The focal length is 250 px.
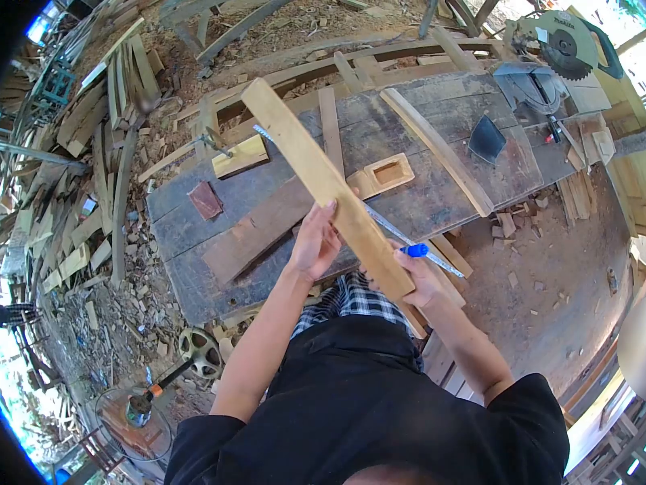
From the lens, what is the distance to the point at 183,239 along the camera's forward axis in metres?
0.621

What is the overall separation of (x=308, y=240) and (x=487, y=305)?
1.409m

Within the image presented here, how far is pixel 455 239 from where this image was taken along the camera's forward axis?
1251 millimetres

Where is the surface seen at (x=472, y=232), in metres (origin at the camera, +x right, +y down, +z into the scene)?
(0.857, -0.061, 1.249)

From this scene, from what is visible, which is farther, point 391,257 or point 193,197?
point 193,197

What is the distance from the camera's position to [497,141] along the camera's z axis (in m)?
0.517

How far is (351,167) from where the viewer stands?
57.6cm

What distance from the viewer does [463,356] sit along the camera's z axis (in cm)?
32.2

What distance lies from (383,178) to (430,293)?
29.8cm

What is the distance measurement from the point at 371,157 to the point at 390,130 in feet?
0.301

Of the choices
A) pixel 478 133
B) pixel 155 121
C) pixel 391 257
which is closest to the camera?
pixel 391 257

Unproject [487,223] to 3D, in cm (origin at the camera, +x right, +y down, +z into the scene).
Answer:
(98.4, -11.5, 125.1)

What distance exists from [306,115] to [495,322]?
1549 mm

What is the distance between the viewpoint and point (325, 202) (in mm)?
367

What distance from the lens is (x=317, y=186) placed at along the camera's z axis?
14.52 inches

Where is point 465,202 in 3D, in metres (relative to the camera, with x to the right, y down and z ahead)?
(0.361, -0.103, 0.554)

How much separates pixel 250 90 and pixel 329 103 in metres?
0.273

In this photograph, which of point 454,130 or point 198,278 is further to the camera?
point 198,278

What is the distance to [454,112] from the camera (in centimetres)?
54.3

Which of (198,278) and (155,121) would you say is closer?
(198,278)

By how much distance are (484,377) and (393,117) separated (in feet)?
2.006

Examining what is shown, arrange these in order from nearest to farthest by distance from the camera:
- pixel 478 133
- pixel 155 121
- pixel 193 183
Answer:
pixel 478 133 < pixel 193 183 < pixel 155 121

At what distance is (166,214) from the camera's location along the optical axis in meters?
0.626
